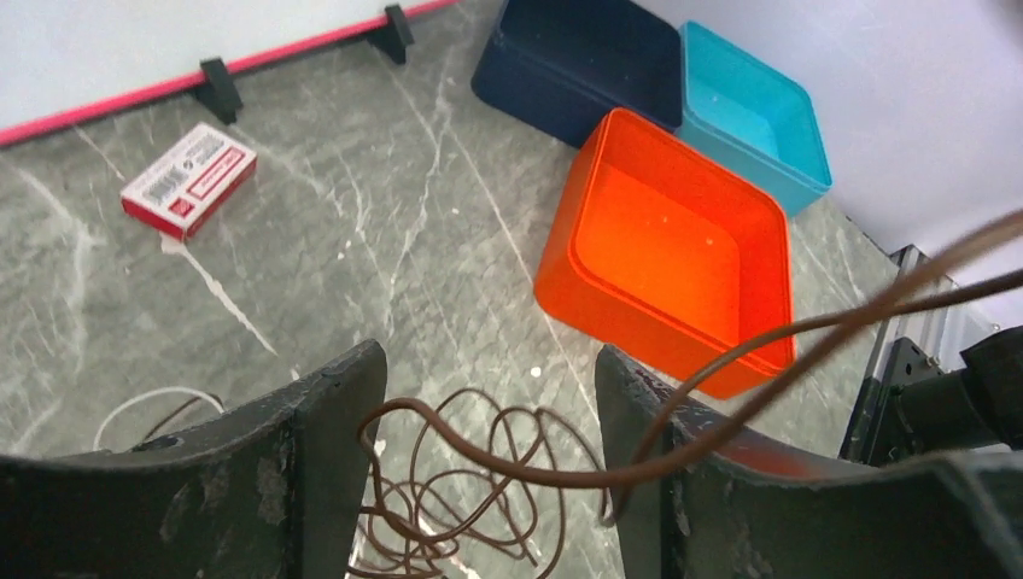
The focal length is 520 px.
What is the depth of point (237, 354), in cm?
27.5
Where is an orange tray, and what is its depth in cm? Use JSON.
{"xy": [662, 276], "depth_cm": 43.5}
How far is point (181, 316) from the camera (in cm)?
27.2
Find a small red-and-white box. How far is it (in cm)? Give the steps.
Position in the image: (193, 177)
Opposite edges: (146, 223), (231, 139)
Apparent size = √((231 − 146)² + (223 − 139)²) = 120 px
Real size ≈ 7.1 cm
Depth = focal length × real size ÷ apparent size = 520 × 7.1 ÷ 120 = 30.8 cm
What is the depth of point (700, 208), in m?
0.489
